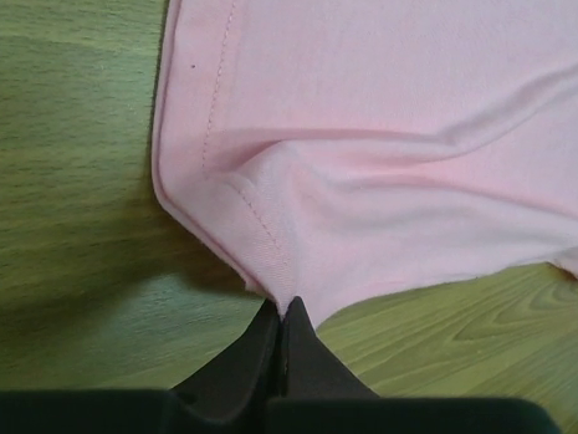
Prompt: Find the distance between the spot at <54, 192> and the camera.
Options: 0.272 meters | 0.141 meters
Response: 0.141 meters

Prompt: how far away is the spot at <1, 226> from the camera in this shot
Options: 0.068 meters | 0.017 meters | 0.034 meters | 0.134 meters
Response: 0.134 meters

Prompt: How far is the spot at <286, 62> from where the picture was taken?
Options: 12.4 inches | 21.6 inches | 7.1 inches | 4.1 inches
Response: 7.1 inches

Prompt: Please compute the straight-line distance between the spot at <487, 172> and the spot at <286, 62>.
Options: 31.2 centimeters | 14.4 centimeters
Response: 14.4 centimeters

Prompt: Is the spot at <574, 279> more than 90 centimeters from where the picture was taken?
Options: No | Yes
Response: No

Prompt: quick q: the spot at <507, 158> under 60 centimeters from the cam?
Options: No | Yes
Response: Yes

